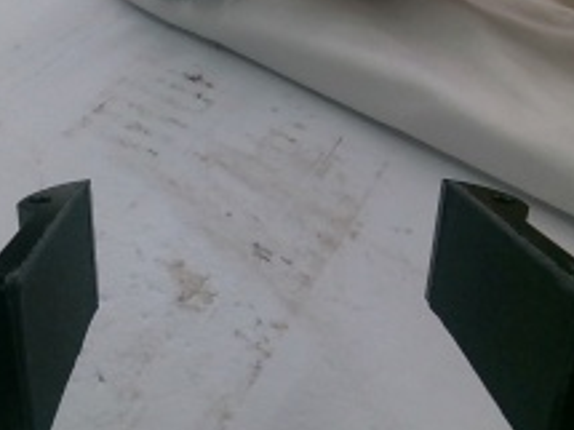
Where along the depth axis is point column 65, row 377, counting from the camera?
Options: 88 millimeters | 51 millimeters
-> 88 millimeters
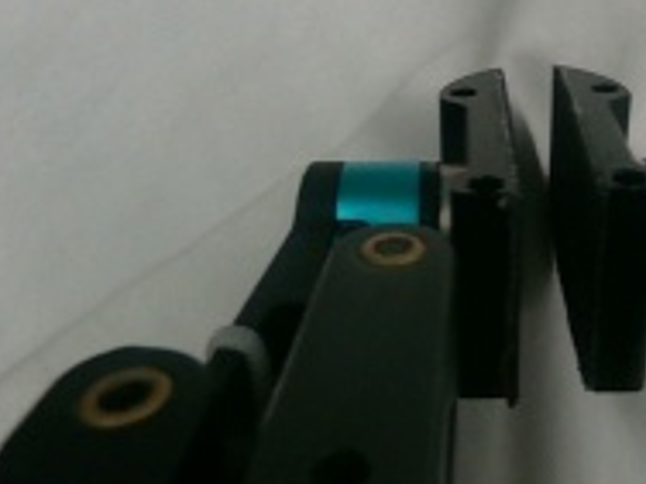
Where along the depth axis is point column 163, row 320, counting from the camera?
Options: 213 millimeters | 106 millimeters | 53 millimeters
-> 106 millimeters
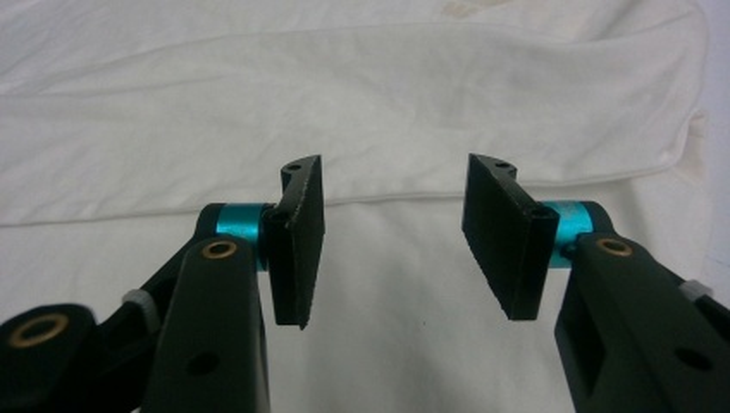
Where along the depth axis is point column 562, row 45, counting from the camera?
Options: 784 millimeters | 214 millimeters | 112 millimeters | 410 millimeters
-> 214 millimeters
